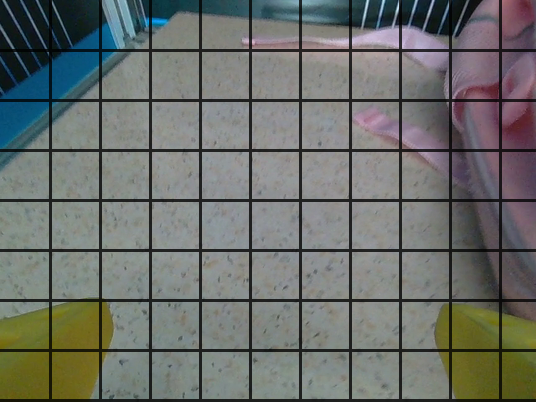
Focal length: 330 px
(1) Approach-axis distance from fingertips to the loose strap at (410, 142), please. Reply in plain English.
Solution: I'd say 18.2cm.
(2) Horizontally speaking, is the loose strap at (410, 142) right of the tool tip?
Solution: Yep
